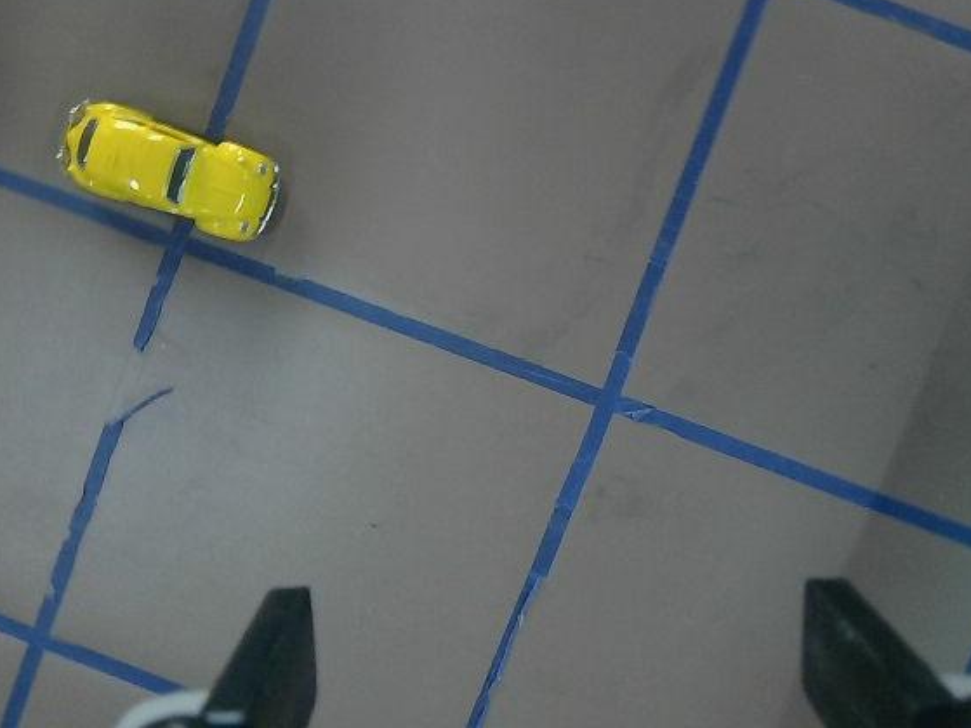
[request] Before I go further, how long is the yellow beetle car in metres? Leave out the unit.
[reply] 0.111
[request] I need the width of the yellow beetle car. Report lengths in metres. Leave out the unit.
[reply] 0.042
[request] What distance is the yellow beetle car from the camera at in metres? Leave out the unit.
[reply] 0.396
